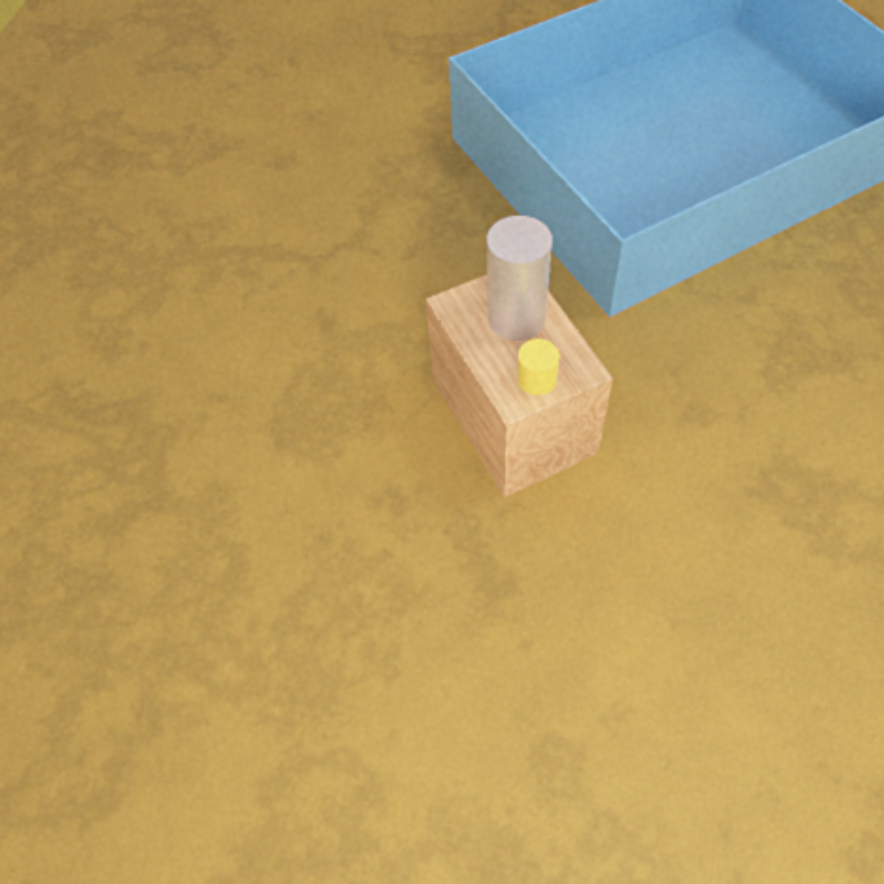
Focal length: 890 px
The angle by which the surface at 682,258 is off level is 90 degrees.
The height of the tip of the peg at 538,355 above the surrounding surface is 2 cm.
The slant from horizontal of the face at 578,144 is 0 degrees.
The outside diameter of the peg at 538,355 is 2 cm.
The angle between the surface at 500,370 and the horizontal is 0 degrees.
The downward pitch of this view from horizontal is 58 degrees.
